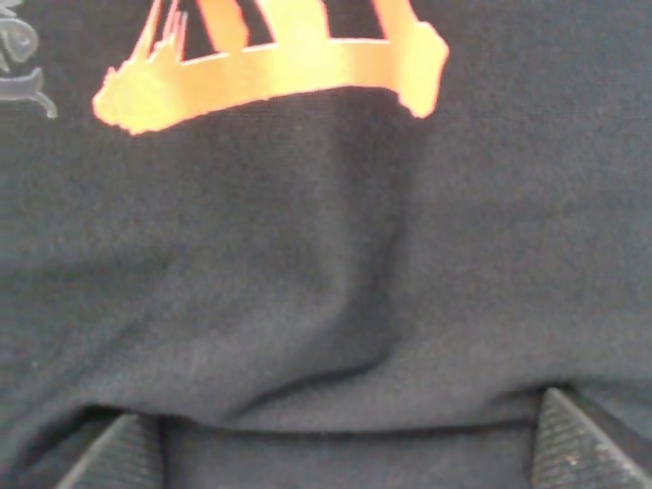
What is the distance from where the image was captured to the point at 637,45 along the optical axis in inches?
4.36

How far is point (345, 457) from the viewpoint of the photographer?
12.6cm

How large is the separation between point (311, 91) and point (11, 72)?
0.166ft

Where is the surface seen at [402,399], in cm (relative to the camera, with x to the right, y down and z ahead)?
(1.4, 2.9, 11.8)

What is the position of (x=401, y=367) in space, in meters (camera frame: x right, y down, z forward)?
(0.014, 0.023, 0.119)

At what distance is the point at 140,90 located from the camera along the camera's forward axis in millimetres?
109

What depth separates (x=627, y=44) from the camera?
11.1cm

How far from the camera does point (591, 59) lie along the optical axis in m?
0.112

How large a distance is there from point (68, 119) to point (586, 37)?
9.2 centimetres

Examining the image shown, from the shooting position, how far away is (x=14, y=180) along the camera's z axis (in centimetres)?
11.0

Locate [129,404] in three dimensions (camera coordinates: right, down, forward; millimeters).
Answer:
(-36, 29, 113)

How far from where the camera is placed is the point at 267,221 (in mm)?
115

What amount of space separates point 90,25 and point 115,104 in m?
0.013

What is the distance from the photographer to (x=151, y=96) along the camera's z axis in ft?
0.360

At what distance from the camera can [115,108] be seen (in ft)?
0.359

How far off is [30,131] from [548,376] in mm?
104

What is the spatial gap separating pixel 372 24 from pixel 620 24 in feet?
0.143
